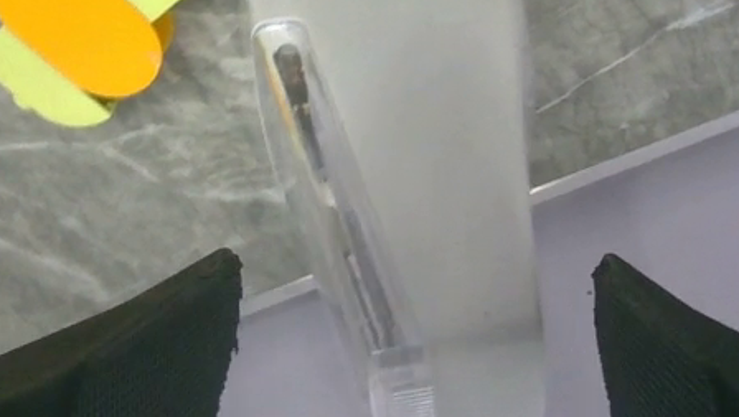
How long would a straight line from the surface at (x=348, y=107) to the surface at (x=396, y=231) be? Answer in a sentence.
A straight line from the surface at (x=348, y=107) to the surface at (x=396, y=231) would be 4.9 centimetres long.
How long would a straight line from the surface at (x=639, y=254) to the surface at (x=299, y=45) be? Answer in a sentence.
A straight line from the surface at (x=639, y=254) to the surface at (x=299, y=45) would be 21.6 centimetres long.
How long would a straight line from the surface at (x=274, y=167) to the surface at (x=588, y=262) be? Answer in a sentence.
A straight line from the surface at (x=274, y=167) to the surface at (x=588, y=262) would be 16.3 centimetres long.
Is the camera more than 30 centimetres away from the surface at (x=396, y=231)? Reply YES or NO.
NO
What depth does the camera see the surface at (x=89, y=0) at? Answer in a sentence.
From the lens, the surface at (x=89, y=0) is about 25.9 centimetres away.
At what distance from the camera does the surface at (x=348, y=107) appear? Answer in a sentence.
Seen from the camera, the surface at (x=348, y=107) lies at a depth of 20.1 centimetres.
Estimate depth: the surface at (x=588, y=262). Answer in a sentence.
As far as I can tell, the surface at (x=588, y=262) is 35.8 centimetres from the camera.
